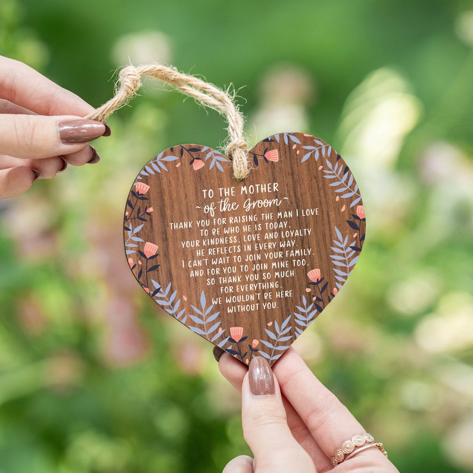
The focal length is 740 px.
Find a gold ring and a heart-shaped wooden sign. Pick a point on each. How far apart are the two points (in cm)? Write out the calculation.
Gold ring: at (354, 445), depth: about 29.4 cm
Heart-shaped wooden sign: at (245, 240), depth: about 29.7 cm
Difference across the image: about 9.2 cm
Depth difference = 29.7 - 29.4 = 0.3 cm
Straight-line distance = sqrt(difference across the image^2 + depth difference^2) = sqrt(9.2^2 + 0.3^2) = 9.2 cm
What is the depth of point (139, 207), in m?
0.292
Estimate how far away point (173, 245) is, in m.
0.293
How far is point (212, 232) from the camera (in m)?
0.295
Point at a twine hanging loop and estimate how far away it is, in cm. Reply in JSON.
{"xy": [189, 90], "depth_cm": 30.1}
